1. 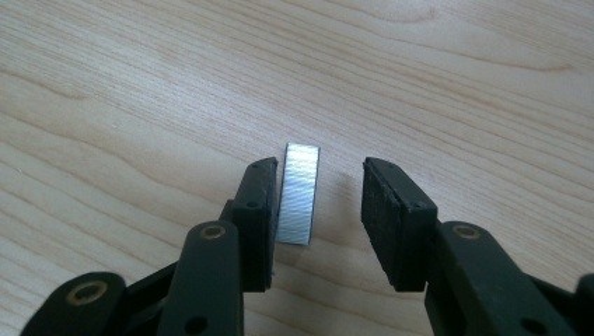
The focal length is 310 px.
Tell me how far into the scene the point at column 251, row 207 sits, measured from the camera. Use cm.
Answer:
6.9 cm
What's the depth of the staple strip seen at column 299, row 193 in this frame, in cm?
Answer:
9.5 cm
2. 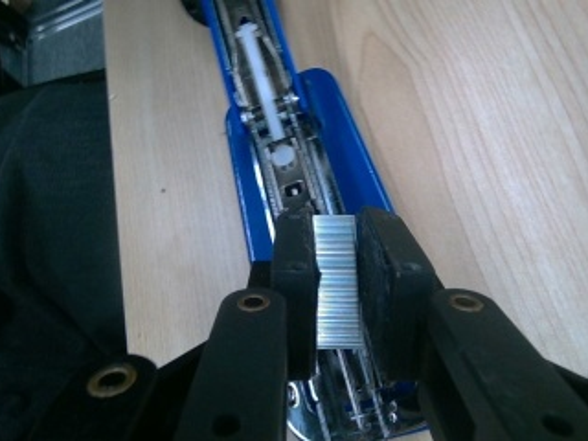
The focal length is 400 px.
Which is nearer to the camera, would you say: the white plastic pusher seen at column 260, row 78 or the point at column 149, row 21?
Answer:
the white plastic pusher seen at column 260, row 78
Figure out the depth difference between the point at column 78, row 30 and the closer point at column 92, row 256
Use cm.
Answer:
91.2 cm
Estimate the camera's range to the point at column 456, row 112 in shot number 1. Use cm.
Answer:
12.6 cm
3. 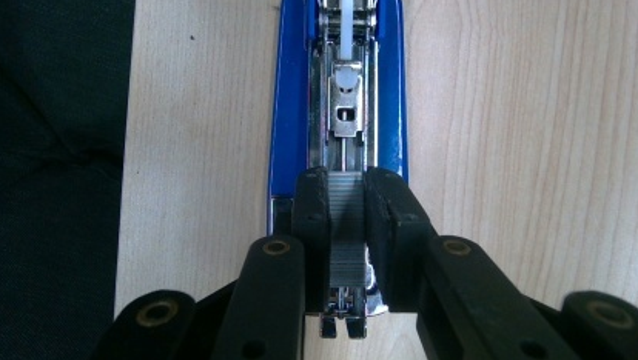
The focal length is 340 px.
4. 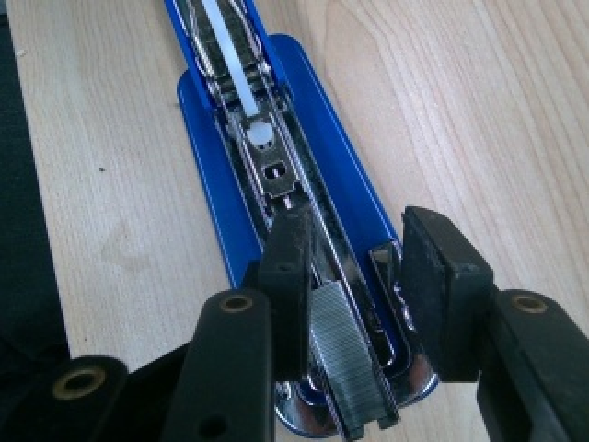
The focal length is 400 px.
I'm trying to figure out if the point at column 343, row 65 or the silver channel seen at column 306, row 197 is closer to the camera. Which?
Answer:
the silver channel seen at column 306, row 197
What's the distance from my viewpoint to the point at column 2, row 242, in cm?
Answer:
20.6 cm
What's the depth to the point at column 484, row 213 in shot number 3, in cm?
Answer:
14.6 cm
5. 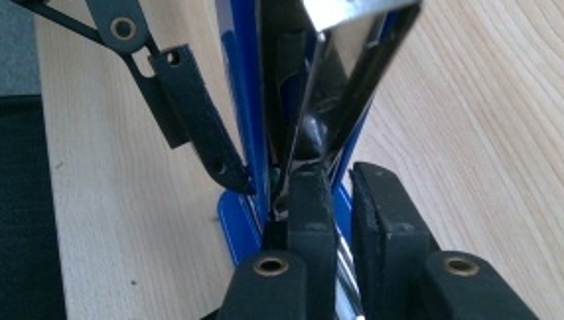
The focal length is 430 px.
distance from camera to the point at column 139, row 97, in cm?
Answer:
19.6 cm
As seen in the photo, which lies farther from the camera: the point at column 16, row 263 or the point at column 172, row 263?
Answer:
the point at column 16, row 263
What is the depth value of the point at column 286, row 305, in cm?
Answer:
6.1 cm
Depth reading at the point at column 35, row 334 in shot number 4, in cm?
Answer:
22.6 cm
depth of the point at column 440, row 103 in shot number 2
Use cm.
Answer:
15.0 cm
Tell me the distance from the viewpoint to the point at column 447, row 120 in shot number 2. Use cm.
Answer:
14.7 cm
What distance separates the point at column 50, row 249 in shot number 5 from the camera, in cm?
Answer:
20.1 cm
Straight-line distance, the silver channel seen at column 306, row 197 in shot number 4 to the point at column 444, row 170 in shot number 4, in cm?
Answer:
6.1 cm
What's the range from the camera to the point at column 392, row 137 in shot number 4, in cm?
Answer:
14.3 cm
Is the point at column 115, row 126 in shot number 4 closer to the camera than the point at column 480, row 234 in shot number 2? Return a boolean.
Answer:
false
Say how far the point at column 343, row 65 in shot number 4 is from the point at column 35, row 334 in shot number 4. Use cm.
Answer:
21.2 cm
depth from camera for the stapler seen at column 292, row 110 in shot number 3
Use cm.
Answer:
13.0 cm
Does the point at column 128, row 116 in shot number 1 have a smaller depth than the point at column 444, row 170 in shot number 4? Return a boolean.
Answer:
true
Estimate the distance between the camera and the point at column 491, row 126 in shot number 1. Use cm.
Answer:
12.6 cm
